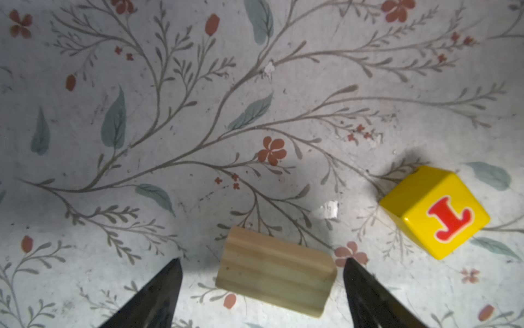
how far away is the pale wood block from the camera in this shot
1. 97 millimetres
2. 200 millimetres
Answer:
1
